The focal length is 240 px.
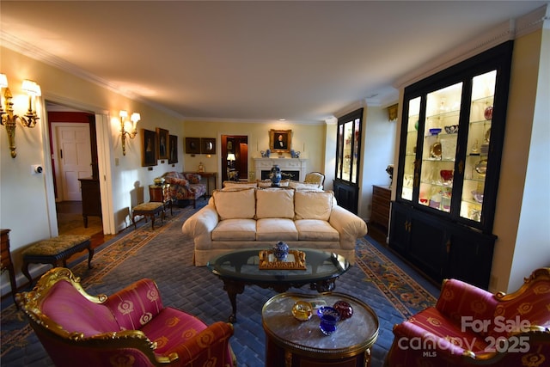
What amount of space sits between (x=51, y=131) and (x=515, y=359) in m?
8.56

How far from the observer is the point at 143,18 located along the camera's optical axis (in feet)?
6.72

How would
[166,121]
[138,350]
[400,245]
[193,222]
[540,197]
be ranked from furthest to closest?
[166,121]
[400,245]
[193,222]
[540,197]
[138,350]

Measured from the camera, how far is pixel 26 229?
107 inches

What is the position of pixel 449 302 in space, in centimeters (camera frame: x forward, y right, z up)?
(160, 115, -78)

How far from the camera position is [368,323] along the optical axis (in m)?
1.42

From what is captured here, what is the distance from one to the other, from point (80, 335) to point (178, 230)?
378 centimetres

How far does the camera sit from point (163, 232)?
439 centimetres

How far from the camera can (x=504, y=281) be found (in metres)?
2.19

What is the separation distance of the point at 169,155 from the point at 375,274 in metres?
5.95

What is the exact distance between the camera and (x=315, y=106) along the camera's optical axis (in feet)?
19.1

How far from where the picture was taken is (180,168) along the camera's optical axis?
7.90m

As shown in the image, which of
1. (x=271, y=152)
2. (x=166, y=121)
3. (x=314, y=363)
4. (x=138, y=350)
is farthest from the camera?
(x=271, y=152)

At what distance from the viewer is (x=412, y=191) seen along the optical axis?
11.0 feet

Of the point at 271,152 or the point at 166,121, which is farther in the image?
the point at 271,152

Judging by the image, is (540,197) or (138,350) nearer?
(138,350)

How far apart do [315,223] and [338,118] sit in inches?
167

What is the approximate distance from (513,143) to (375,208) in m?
2.96

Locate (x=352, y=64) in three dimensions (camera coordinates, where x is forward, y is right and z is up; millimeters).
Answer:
(3084, 983, 1499)

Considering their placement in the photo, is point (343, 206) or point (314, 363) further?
point (343, 206)

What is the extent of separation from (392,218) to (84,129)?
738 centimetres

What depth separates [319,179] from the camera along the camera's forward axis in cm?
609

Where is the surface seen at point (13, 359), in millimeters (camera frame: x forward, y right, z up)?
(1690, -1813, -1221)
